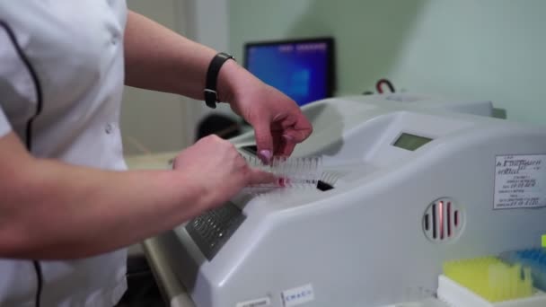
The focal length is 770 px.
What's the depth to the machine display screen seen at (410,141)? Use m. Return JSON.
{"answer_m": 0.915}
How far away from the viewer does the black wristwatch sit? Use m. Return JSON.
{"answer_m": 0.992}
